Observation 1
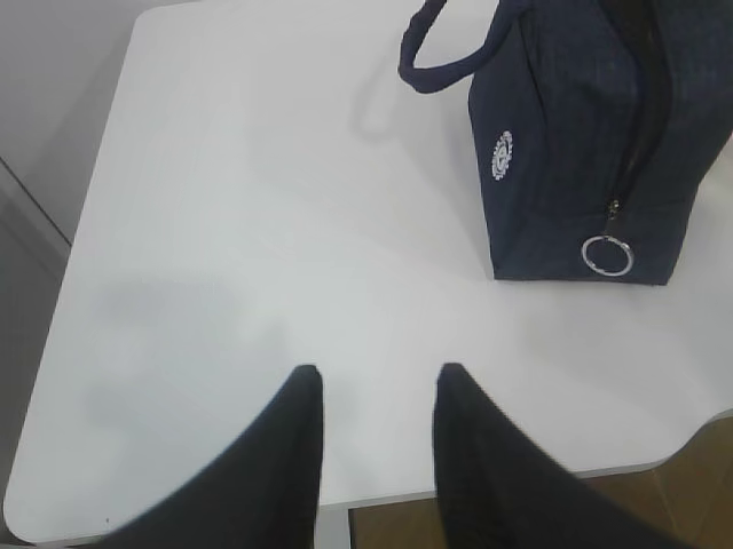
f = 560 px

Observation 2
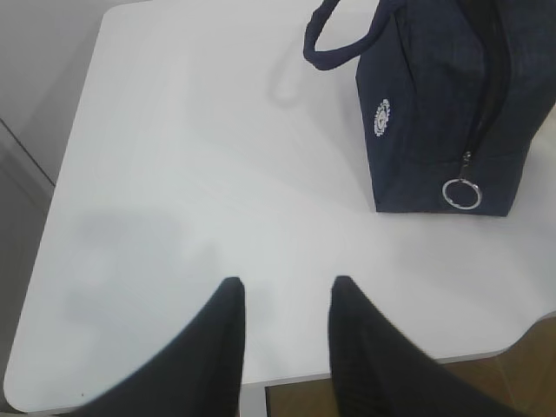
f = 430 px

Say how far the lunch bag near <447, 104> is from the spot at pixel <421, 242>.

13.4 centimetres.

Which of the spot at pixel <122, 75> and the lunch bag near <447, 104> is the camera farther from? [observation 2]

The spot at pixel <122, 75>.

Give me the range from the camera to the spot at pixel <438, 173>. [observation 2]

35.0 centimetres.

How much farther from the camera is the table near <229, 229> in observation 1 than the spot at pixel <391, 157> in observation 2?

10.2 centimetres.

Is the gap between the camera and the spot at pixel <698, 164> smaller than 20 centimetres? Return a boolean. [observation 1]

False

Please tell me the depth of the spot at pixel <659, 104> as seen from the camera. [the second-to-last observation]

28.7 centimetres.

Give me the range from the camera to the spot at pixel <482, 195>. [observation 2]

36.4 centimetres.

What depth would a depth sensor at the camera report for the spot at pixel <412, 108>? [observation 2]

32.0 centimetres.

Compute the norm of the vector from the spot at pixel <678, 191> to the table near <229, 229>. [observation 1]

32.2 centimetres.

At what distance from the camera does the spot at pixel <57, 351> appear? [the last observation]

35.1 centimetres.

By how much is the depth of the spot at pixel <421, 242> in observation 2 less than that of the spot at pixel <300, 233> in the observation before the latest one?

6.9 centimetres.

